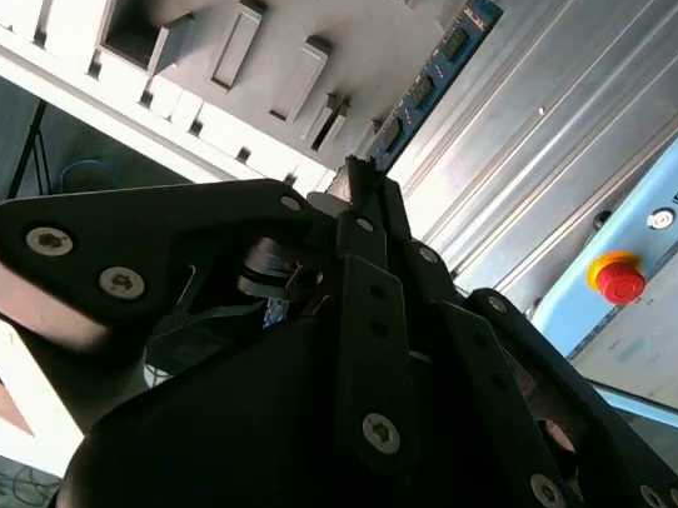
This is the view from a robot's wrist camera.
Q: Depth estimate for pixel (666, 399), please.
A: 43.8 cm
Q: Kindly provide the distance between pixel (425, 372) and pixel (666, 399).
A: 44.8 cm
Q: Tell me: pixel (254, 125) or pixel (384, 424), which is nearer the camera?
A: Pixel (384, 424)
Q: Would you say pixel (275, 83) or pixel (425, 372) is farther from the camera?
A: Pixel (275, 83)
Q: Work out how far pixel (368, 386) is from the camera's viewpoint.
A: 7.5 cm
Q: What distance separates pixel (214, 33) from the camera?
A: 31.0 cm
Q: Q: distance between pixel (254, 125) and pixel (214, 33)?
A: 6.6 cm
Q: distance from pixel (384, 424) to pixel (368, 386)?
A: 0.7 cm
